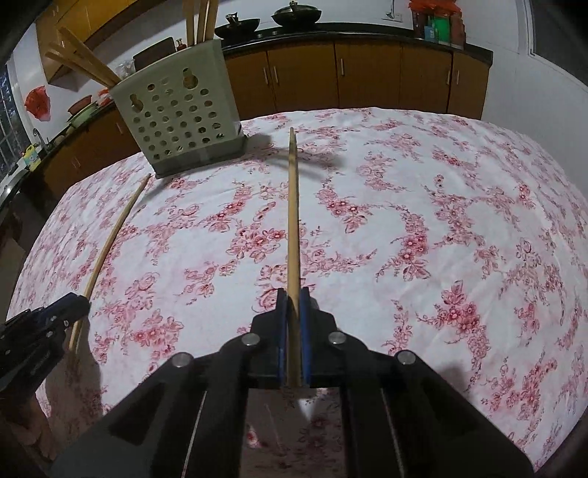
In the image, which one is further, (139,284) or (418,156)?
(418,156)

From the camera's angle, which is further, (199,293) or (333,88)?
(333,88)

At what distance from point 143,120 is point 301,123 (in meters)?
0.206

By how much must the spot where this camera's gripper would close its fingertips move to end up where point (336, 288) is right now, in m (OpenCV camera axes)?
(0.025, -0.007, 0.002)

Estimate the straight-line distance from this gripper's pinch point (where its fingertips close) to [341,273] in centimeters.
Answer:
3.4

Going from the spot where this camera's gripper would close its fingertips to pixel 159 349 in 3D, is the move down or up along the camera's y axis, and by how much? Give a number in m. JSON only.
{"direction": "down", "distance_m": 0.035}

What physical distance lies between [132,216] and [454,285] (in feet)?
1.011

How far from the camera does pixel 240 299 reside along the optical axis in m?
0.135

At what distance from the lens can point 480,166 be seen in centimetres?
19.2

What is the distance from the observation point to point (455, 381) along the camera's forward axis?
80 millimetres

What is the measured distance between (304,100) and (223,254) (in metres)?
1.301

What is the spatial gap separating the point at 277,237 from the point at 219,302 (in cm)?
6.1

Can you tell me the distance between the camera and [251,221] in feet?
0.578

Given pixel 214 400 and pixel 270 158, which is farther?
pixel 270 158

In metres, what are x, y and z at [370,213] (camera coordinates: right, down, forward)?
(0.060, -0.020, 0.165)

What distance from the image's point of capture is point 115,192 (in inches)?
10.36

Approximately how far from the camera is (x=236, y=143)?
23.7 centimetres

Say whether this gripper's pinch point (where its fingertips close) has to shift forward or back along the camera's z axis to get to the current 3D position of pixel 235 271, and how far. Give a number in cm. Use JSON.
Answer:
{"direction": "forward", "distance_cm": 1.9}

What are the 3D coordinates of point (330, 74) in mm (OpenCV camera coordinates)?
(218, -937, 1013)

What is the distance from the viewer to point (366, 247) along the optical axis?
0.146 metres

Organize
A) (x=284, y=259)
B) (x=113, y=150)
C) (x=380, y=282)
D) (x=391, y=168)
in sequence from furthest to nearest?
(x=113, y=150)
(x=391, y=168)
(x=284, y=259)
(x=380, y=282)

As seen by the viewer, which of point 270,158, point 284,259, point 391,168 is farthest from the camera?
point 270,158

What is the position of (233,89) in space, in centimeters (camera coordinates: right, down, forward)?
(-34.5, -87.7, 107.4)

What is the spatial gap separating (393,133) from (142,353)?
34.4cm

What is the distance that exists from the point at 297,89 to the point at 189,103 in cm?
117.2

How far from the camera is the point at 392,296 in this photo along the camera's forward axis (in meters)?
0.122

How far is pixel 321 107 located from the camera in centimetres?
118.9
